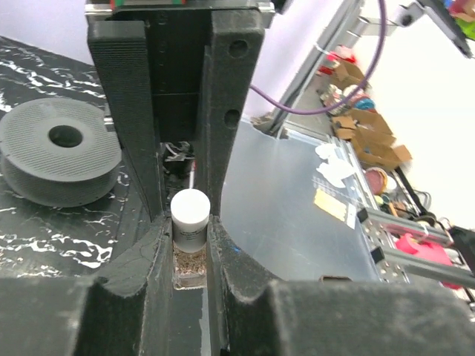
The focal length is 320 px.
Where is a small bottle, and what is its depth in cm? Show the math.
Position in the image: (189, 202)
Edges: (172, 221), (208, 221)
Span in the image = 208 - 172 = 36 px
Physical span ≈ 1.4 cm
Distance from the camera = focal length · physical span / span in the image = 320 · 1.4 / 36 = 12.4 cm
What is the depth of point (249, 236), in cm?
61.2
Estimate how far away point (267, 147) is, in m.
0.829
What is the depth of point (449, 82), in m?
2.359
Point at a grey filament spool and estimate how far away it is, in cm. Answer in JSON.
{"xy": [59, 146], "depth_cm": 53.6}
